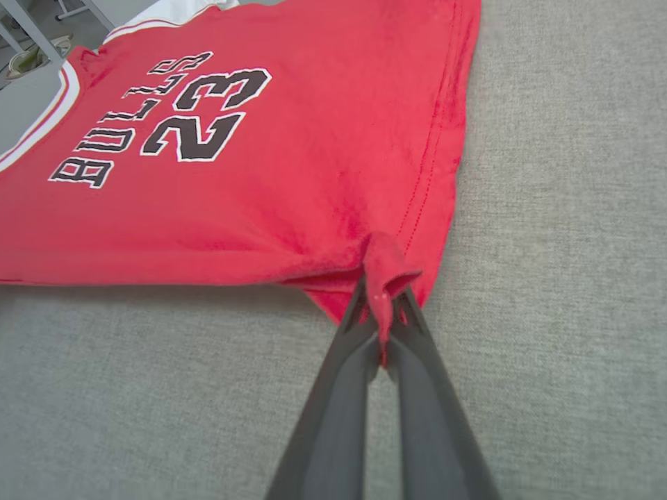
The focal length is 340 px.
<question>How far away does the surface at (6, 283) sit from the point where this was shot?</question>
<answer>It's 8.9 inches away.</answer>
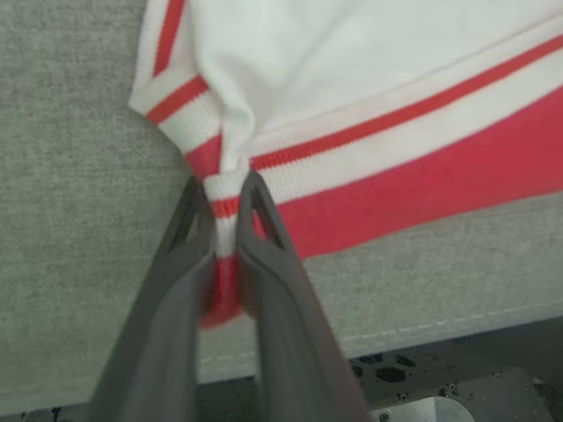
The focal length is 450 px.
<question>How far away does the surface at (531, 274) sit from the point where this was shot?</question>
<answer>It's 5.9 inches away.</answer>
